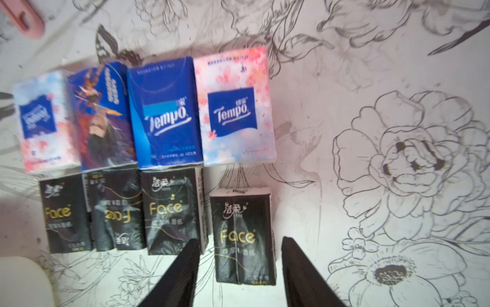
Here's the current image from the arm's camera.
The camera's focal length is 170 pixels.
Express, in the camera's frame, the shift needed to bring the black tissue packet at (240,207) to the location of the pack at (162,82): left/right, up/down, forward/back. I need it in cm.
left 5.7, up 8.4, back 0.0
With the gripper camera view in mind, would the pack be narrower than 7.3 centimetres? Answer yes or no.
Yes
